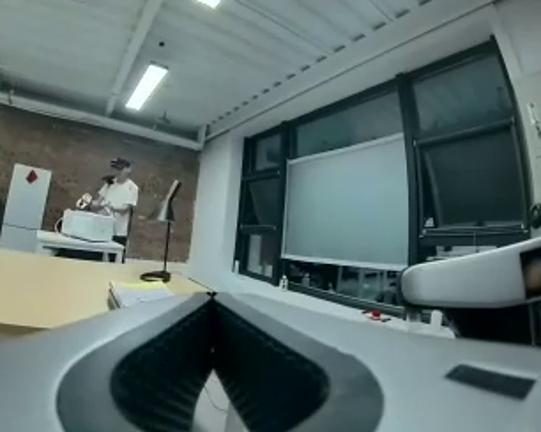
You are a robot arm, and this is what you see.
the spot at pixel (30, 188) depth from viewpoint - 266.9 cm
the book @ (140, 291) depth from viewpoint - 80.5 cm
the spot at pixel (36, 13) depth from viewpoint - 148.5 cm
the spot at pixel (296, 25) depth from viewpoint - 210.1 cm
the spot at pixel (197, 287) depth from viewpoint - 125.5 cm
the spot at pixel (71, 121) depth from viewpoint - 341.5 cm
